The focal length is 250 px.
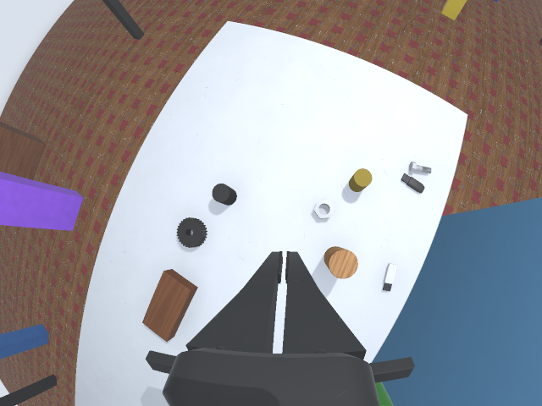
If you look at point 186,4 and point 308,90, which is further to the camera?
point 186,4

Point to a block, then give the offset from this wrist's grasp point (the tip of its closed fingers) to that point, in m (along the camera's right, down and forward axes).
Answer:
[168, 304], offset (-0.172, 0.122, 0.181)

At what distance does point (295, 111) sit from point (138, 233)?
1.129ft

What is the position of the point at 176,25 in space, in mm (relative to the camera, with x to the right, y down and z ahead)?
(-768, -1363, 1509)

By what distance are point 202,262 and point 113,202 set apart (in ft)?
4.36

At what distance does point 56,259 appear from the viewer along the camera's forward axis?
140.8cm

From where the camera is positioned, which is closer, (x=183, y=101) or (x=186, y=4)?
(x=183, y=101)

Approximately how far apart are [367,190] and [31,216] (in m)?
1.73

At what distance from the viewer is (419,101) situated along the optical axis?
0.36 m

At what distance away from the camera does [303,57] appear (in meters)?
0.40

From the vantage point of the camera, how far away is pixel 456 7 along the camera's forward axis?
3.554ft

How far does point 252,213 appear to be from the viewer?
1.237 ft

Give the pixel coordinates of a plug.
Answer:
(412, 183)

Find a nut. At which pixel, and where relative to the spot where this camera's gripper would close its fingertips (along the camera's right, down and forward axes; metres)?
(328,205), offset (0.072, -0.033, 0.182)

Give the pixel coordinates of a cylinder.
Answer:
(340,262)

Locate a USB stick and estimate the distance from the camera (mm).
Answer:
[389, 277], 327 mm

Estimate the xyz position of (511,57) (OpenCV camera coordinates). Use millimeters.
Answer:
(1947, -1231, 1108)

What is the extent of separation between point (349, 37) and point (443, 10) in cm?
95.4

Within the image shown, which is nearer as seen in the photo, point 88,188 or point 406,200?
point 406,200

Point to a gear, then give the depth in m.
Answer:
(186, 233), 0.373 m

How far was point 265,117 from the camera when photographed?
1.294ft

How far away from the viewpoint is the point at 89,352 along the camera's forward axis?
39.2 centimetres

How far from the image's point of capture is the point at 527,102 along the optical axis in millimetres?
1054
